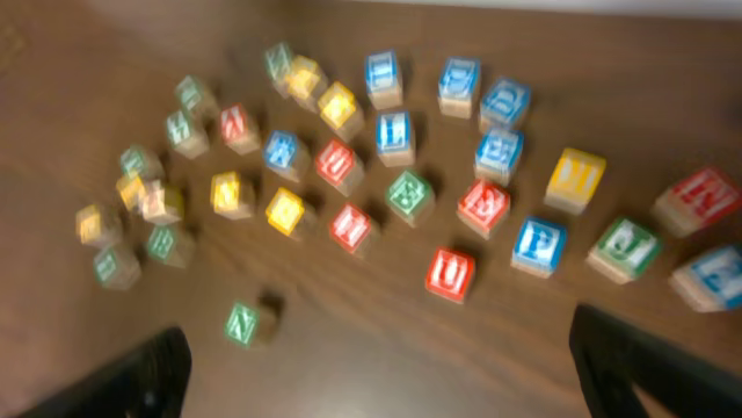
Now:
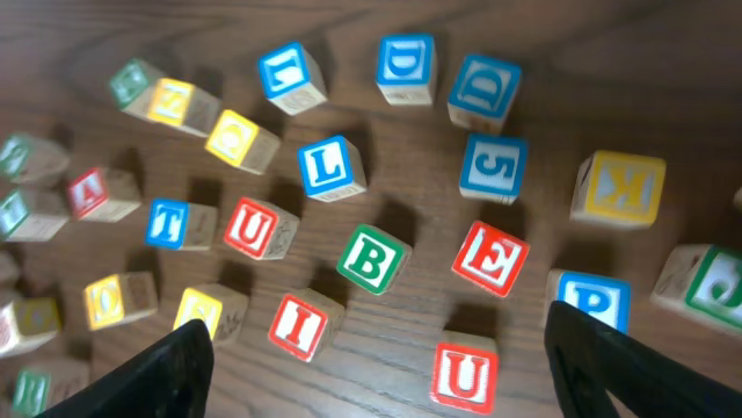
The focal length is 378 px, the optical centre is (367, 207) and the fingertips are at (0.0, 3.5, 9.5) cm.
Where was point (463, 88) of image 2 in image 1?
[491, 97]
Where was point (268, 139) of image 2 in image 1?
[358, 111]
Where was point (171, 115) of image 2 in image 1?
[297, 80]
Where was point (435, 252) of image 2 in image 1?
[450, 206]
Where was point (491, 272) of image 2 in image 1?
[482, 215]
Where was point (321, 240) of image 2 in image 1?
[378, 185]
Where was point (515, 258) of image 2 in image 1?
[500, 205]
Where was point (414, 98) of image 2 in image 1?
[460, 99]
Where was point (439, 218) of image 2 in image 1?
[458, 182]
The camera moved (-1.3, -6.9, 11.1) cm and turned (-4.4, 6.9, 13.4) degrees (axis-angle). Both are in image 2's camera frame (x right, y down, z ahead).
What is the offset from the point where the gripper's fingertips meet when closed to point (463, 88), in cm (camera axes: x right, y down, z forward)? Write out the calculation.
In image 1: (491, 97)
Lens distortion: small
Without the rotation = (491, 97) rotated by (4.4, -6.9, -13.4) degrees = (414, 48)
Parallax in x = 414 - 463 = -49 px
Pixels from centre = 414 - 367 = 47 px
Depth = (focal length * move right - pixels from centre * move ahead) / parallax = (378 * (-1.3) - 47 * 11.1) / (-49) = (-491.4 - 521.7) / (-49) = -1013.1 / (-49) = 20.7 cm
Right of the camera = (x - centre x) * depth / focal length = (463 - 367) * 20.7 / 378 = 5.3 cm
Down from the camera = (y - centre y) * depth / focal length = (88 - 207) * 20.7 / 378 = -6.5 cm
Offset = (right, down, depth) - fingertips = (5.3, -6.5, 20.7) - (0.0, 3.5, 9.5) = (5.3, -10.0, 11.2) cm
Between the fingers? no
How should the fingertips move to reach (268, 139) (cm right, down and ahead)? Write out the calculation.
In image 1: (358, 111)
Lens distortion: small
Without the rotation = (358, 111) rotated by (4.4, -6.9, -13.4) degrees = (285, 88)
Parallax in y = 88 - 139 = -51 px
Pixels from centre = 88 - 207 = -119 px
Depth = (focal length * move down - pixels from centre * move ahead) / parallax = (378 * (-6.9) - (-119) * 11.1) / (-51) = (-2608.2 - (-1320.9)) / (-51) = -1287.3 / (-51) = 25.2 cm
Right of the camera = (x - centre x) * depth / focal length = (268 - 367) * 25.2 / 378 = -6.6 cm
Down from the camera = (y - centre y) * depth / focal length = (139 - 207) * 25.2 / 378 = -4.5 cm
Offset = (right, down, depth) - fingertips = (-6.6, -4.5, 25.2) - (0.0, 3.5, 9.5) = (-6.6, -8.0, 15.7) cm
Between the fingers? no
